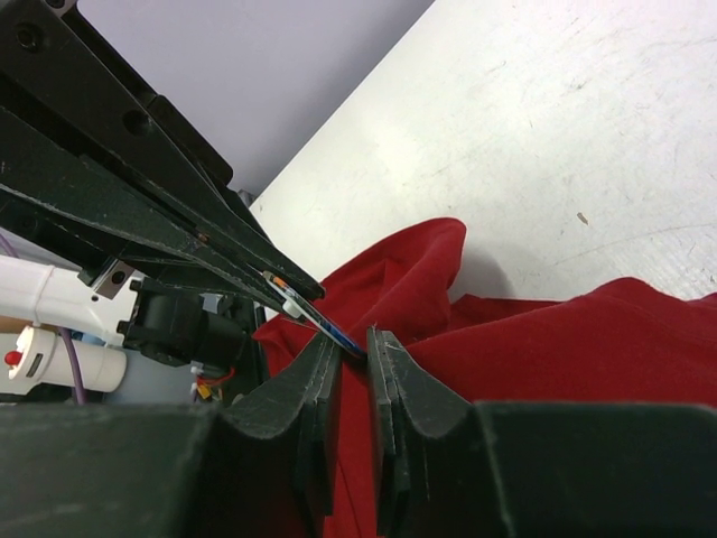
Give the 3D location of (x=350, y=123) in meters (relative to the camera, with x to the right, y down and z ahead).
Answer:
(-0.008, -0.195, 0.599)

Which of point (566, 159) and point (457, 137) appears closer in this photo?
point (566, 159)

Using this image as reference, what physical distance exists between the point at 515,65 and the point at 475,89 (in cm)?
4.4

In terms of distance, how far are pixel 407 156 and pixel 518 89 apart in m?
0.131

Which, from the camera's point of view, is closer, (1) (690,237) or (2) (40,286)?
(1) (690,237)

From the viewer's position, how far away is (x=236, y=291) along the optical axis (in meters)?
0.172

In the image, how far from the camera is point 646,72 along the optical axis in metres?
0.329

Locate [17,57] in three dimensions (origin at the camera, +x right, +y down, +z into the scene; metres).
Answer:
(-0.092, -0.057, 0.118)

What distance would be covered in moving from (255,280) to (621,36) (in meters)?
0.380

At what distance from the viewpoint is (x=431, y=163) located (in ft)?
1.498

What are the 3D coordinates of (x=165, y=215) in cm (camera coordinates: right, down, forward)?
(-6.1, -1.6, 13.9)

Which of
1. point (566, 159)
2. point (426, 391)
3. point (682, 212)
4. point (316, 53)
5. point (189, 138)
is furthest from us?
point (316, 53)

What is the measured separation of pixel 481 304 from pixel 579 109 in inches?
7.06

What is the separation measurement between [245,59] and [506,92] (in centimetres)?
37.3

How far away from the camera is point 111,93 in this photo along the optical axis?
0.431 feet

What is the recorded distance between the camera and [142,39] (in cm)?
56.2

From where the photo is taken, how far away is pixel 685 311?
0.847 ft

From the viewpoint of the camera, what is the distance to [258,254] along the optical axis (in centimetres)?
14.6

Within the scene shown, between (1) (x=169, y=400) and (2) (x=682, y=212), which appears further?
(1) (x=169, y=400)

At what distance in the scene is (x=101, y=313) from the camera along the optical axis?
1.444 feet

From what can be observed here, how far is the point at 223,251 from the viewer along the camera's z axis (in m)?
0.147

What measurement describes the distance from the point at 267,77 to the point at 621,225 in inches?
20.38

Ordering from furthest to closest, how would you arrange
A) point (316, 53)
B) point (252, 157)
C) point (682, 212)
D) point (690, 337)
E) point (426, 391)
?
point (252, 157)
point (316, 53)
point (682, 212)
point (690, 337)
point (426, 391)
